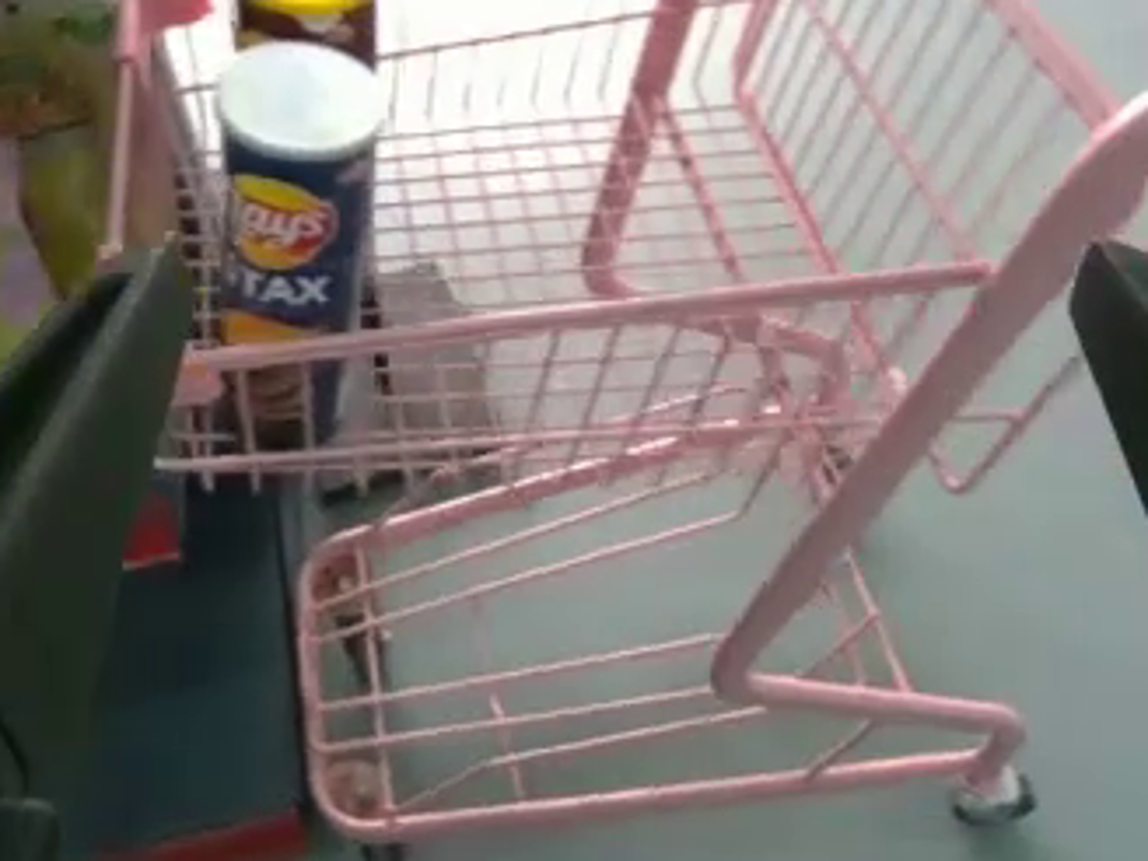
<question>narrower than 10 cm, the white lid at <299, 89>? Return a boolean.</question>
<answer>true</answer>
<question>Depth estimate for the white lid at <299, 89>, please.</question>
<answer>It's 451 mm away.</answer>
